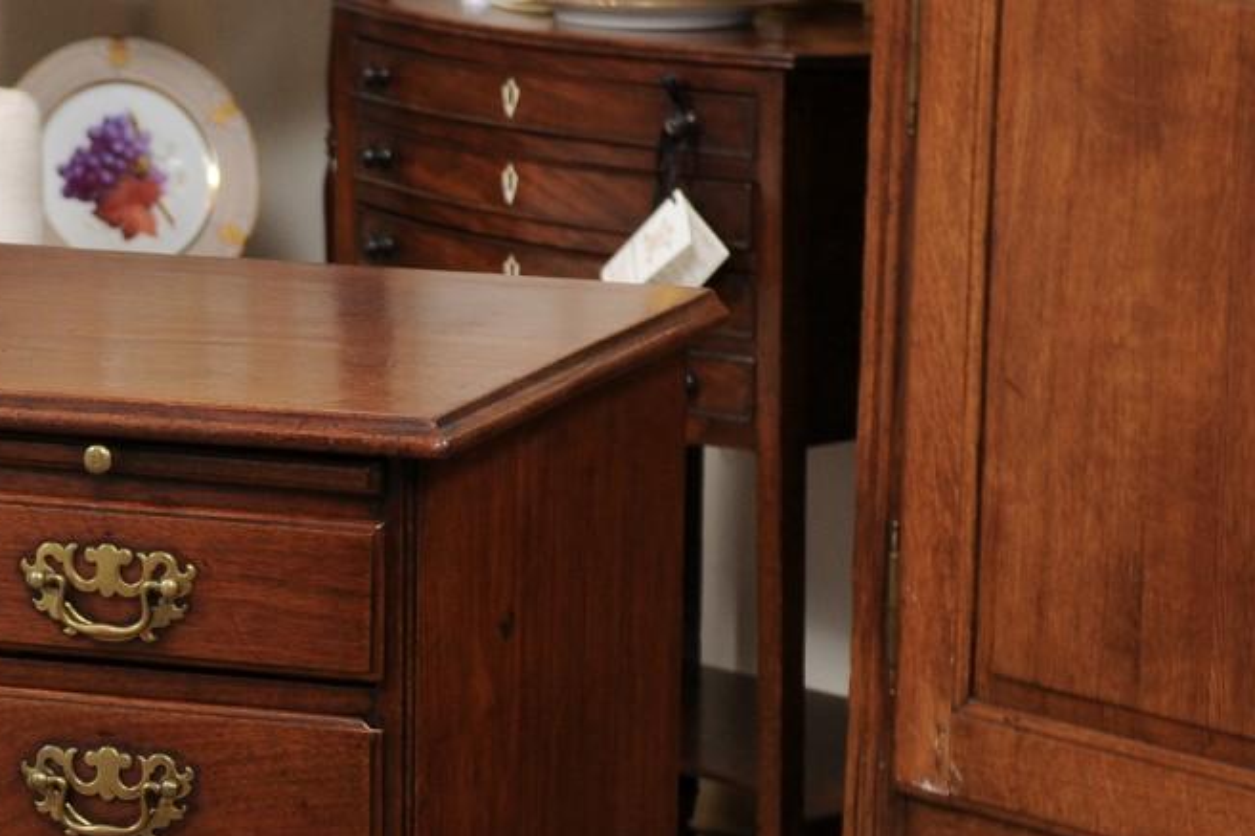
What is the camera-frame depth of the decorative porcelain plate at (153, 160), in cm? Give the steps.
Edge pixels: (41, 151), (257, 151)
Actual size parallel to the image plane ~ 21.3 cm
Size in the image = 257 - 41 = 216 px
Focal length ~ 7270 px
Depth = focal length * actual size / size in the image = 7270 * 21.3 / 216 = 716.9 cm
